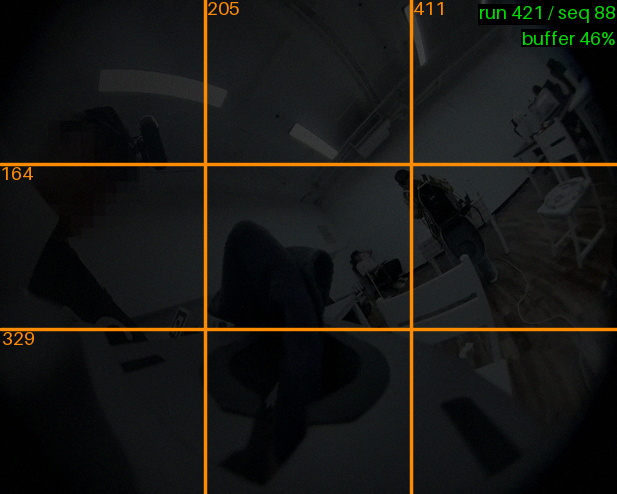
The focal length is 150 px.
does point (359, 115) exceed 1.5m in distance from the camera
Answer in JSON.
{"answer": true}
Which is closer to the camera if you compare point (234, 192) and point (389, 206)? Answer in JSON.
{"answer": "point (234, 192)"}
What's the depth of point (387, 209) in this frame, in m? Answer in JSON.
{"answer_m": 3.16}
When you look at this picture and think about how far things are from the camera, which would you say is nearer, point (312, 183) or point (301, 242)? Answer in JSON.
{"answer": "point (301, 242)"}
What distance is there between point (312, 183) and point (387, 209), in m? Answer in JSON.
{"answer_m": 1.88}
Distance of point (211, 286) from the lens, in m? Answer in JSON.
{"answer_m": 1.45}
